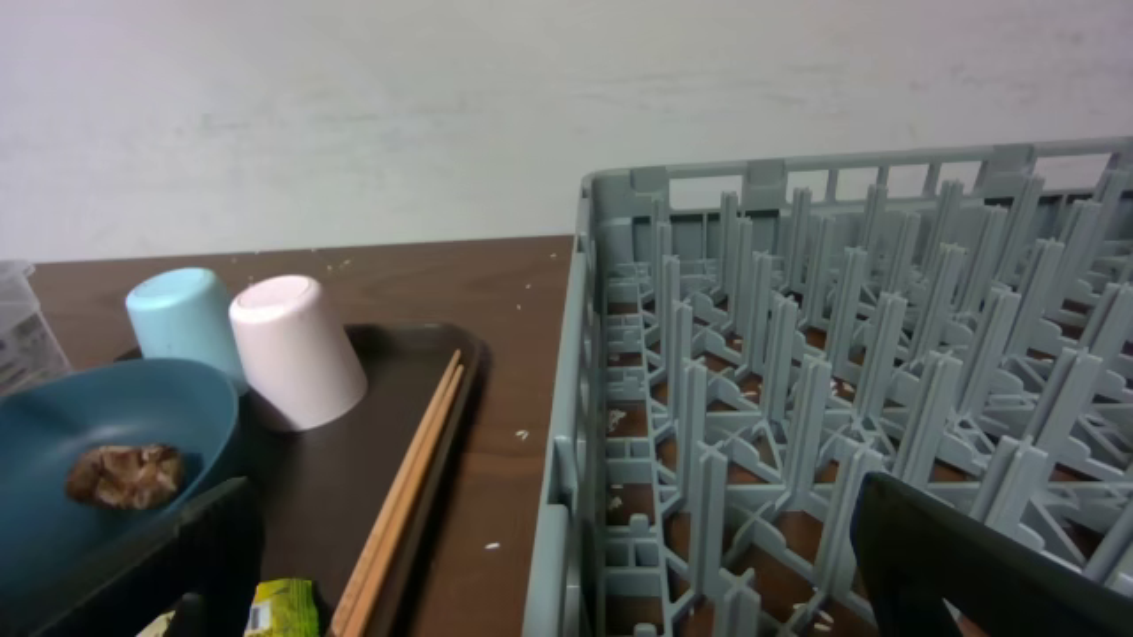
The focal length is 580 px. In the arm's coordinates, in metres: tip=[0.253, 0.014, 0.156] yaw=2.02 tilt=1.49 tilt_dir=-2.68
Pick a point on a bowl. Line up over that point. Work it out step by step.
Bowl: at (154, 400)
Spot straight below the gripper: below the image
Error right in the image: about -0.280 m
Error up in the image: about 0.226 m
Image right, in the arm's axes = (cos(yaw), sin(yaw)) = (cos(2.02), sin(2.02)) = (-0.434, 0.901)
Image up, in the arm's axes = (-sin(yaw), cos(yaw)) = (-0.901, -0.434)
Move = error right * image right + error up * image up = -0.280 * (-0.434, 0.901) + 0.226 * (-0.901, -0.434) = (-0.082, -0.350) m
New position = tip + move = (0.253, 0.014) + (-0.082, -0.350) = (0.171, -0.336) m
Length of the move = sqrt((-0.082)^2 + (-0.350)^2) = 0.359 m
Lined up before moving (within 0.02 m)? 0.359 >= 0.02, so no
